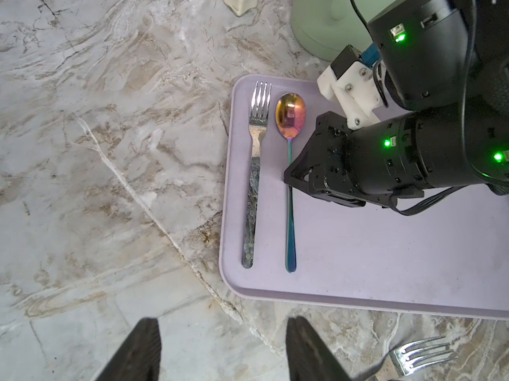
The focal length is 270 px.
Hey, is the lilac plastic tray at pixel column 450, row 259 within 6.4 inches of your fingertips right now? Write 1 for yes and 0 for no.
0

